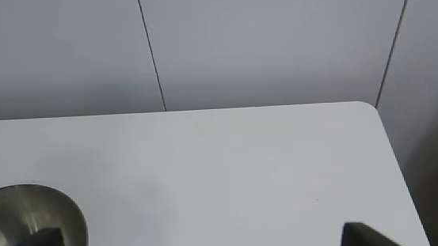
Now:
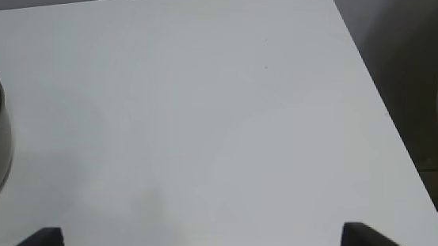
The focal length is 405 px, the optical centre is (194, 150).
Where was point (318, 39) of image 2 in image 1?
[368, 171]
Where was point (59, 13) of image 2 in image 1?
[130, 124]
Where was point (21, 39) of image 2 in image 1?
[97, 149]
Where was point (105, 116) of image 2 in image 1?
[168, 240]
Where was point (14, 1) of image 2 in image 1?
[91, 106]
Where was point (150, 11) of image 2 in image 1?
[210, 127]
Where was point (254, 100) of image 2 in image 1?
[305, 236]
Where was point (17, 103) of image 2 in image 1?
[93, 218]
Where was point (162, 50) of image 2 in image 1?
[221, 171]
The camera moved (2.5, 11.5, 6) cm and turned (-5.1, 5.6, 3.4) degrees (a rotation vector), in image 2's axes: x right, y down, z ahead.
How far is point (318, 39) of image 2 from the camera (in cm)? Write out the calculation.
Match in image 1: (368, 171)
Lens distortion: small
With the camera's turn undone = (368, 171) rotated by (5.1, -5.6, -3.4) degrees = (323, 126)
Parallax in y = 126 − 39 = 87 px
Pixels from centre = 126 − 150 = -24 px
Depth = (focal length × move down − pixels from centre × move ahead) ÷ parallax = (405 × 11.5 − (-24) × 6) ÷ 87 = (4657.5 − (-144)) ÷ 87 = 4801.5 ÷ 87 = 55.2 cm
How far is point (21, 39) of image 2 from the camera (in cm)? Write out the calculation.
Match in image 1: (97, 149)
Lens distortion: small
With the camera's turn undone = (97, 149) rotated by (5.1, -5.6, -3.4) degrees = (53, 119)
Parallax in y = 119 − 39 = 80 px
Pixels from centre = 119 − 150 = -31 px
Depth = (focal length × move down − pixels from centre × move ahead) ÷ parallax = (405 × 11.5 − (-31) × 6) ÷ 80 = (4657.5 − (-186)) ÷ 80 = 4843.5 ÷ 80 = 60.5 cm
